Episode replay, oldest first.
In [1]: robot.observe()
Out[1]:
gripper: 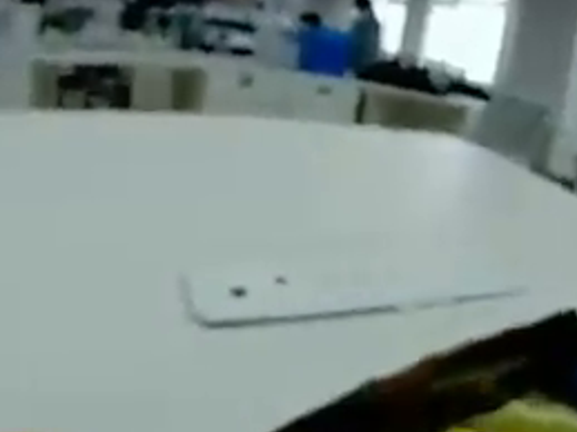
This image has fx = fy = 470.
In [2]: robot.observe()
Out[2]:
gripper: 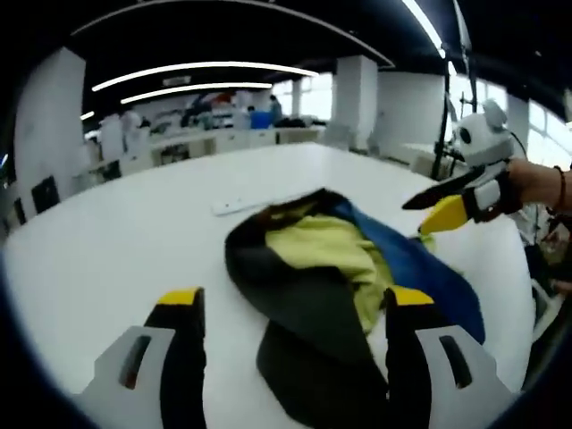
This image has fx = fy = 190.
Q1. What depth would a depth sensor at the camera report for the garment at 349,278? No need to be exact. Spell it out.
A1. Seven inches

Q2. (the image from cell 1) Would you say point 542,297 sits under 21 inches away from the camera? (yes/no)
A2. Yes

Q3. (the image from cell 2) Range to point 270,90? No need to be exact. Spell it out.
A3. Two hundred twenty-one inches

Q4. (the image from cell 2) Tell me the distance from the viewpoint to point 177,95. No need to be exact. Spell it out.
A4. One hundred seventy-two inches

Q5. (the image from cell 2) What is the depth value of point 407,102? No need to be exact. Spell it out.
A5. One hundred forty inches

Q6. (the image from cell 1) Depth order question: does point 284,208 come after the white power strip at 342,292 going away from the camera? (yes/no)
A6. Yes

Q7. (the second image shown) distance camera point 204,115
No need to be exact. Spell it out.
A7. One hundred seventy-nine inches

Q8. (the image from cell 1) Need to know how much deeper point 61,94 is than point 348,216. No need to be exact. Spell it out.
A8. One hundred forty-one inches

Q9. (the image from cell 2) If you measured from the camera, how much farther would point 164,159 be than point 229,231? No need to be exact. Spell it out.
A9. One hundred twenty-nine inches

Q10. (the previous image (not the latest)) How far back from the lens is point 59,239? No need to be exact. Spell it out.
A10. Twelve inches

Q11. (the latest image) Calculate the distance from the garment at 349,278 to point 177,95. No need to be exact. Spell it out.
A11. Two hundred sixty-five inches

